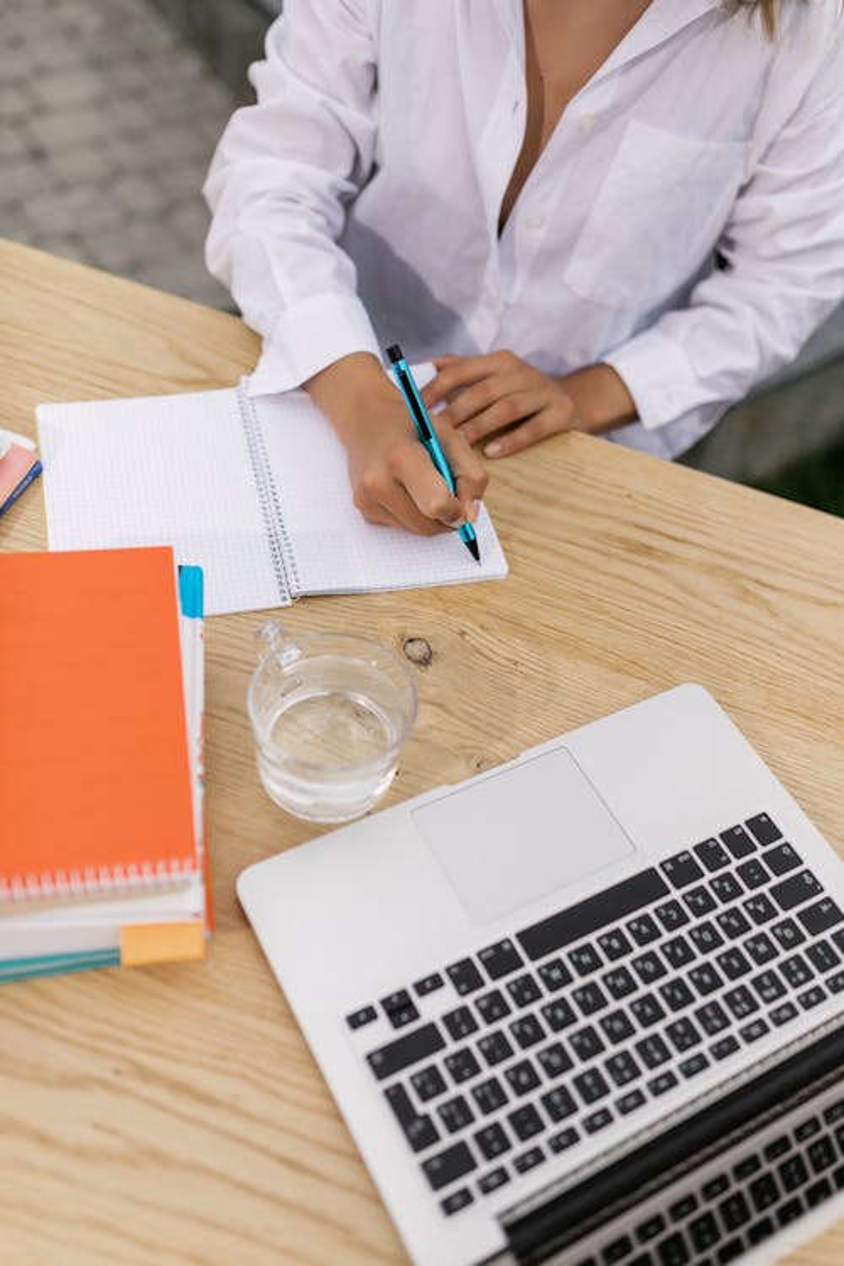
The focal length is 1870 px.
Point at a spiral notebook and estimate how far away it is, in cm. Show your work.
Pixel: (233, 498)
Opposite edges: (41, 444), (503, 573)
Apparent span = sqrt((503 - 41)^2 + (573 - 444)^2) = 480 px
Physical span: about 27.6 cm
Distance from the camera = focal length * physical span / apparent span = 1870 * 27.6 / 480 = 107.5 cm
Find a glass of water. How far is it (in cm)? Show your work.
Pixel: (328, 721)
Opposite edges: (321, 633), (336, 821)
Apparent span = sqrt((336 - 321)^2 + (821 - 633)^2) = 189 px
Physical span: about 10.1 cm
Distance from the camera = focal length * physical span / apparent span = 1870 * 10.1 / 189 = 99.9 cm
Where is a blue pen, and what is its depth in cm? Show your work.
Pixel: (429, 436)
Opposite edges: (392, 346), (480, 561)
Apparent span = sqrt((480 - 392)^2 + (561 - 346)^2) = 232 px
Physical span: about 13.5 cm
Distance from the camera = focal length * physical span / apparent span = 1870 * 13.5 / 232 = 108.8 cm
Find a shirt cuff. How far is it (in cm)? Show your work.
Pixel: (311, 341)
Opposite edges: (247, 382), (365, 309)
Apparent span = sqrt((365 - 247)^2 + (382 - 309)^2) = 139 px
Physical span: about 8.5 cm
Distance from the camera = focal length * physical span / apparent span = 1870 * 8.5 / 139 = 114.4 cm
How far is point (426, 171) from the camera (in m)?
1.285
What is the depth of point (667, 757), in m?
1.011
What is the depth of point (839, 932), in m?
0.957
